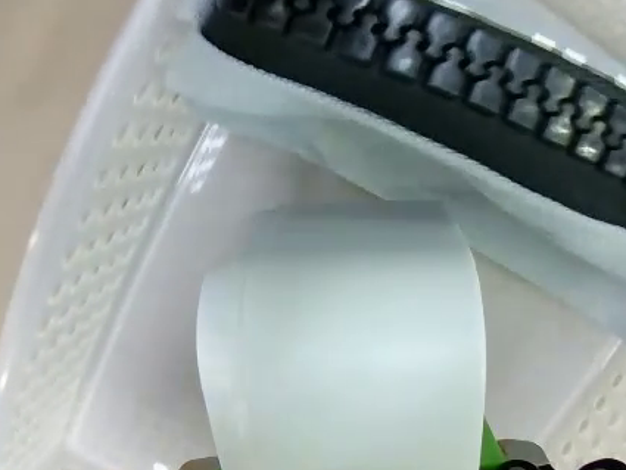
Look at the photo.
I need to know: is pixel (184, 77) over 8 inches from the camera?
(A) Yes (B) No
B

For pixel (535, 379) and pixel (307, 214), whose distance to the camera is larger?
(A) pixel (307, 214) (B) pixel (535, 379)
B

In this image, is pixel (178, 388) over 6 inches away from the camera?
(A) Yes (B) No
A

From where the camera sits, does pixel (87, 187) lie nearer than pixel (64, 64)?
(A) Yes (B) No
A

Find the depth of pixel (2, 174).
(A) 3.8 inches (B) 7.9 inches
B

How far does pixel (184, 77) sit from pixel (535, 379)?
(A) 15.1 inches (B) 7.1 inches
B

